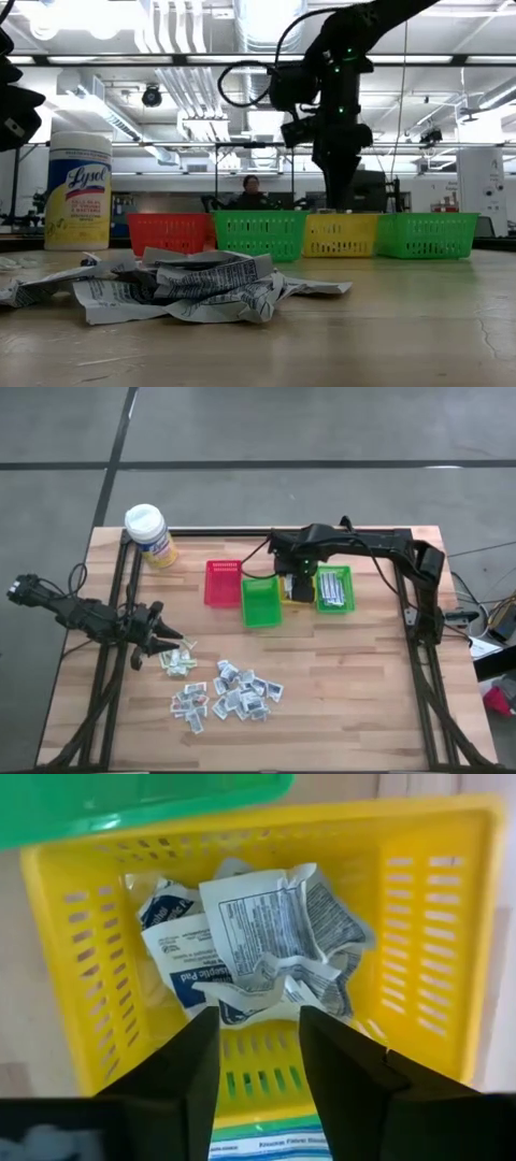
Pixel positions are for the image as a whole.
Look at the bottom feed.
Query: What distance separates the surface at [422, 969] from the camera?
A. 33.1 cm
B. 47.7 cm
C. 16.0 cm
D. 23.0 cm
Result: C
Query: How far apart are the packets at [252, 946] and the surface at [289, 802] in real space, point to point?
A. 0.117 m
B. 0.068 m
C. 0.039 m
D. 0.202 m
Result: B
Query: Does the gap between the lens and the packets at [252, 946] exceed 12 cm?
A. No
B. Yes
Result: B
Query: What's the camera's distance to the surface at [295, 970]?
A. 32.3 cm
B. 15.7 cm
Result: B
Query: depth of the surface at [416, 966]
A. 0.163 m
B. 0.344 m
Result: A
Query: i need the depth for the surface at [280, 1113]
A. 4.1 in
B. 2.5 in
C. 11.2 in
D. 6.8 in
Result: D
